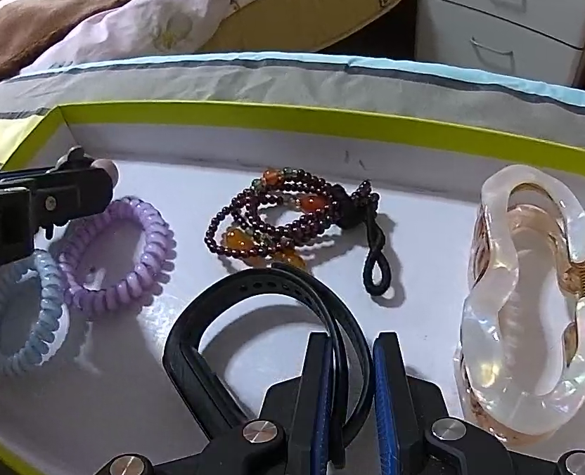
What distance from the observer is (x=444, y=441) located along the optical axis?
0.232 ft

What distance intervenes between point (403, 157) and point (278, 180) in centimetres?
5.0

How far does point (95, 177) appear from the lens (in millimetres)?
169

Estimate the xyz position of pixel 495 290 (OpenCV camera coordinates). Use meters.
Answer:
(0.051, 0.014, 0.101)

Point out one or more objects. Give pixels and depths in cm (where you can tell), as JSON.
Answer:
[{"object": "purple coil tie", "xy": [119, 254]}, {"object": "black headband", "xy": [260, 315], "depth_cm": 14.6}, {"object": "dark bead bracelet", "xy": [280, 216]}, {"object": "blue coil tie", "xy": [24, 311]}]

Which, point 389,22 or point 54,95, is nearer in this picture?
point 54,95

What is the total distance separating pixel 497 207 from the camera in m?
0.119

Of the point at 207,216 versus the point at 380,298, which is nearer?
the point at 380,298

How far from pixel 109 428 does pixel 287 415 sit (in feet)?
0.251

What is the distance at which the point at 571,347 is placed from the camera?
0.093m

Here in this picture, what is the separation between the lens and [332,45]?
0.921 metres

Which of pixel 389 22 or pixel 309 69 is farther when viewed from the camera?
pixel 389 22

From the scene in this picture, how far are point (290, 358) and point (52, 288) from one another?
9.4cm

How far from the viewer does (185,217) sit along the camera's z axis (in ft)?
0.582

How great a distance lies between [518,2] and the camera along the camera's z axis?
66.0 cm

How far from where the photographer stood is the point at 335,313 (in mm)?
127

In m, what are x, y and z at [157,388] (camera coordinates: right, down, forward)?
(-0.046, 0.050, 0.135)

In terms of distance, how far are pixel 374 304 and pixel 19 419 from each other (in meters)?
0.143
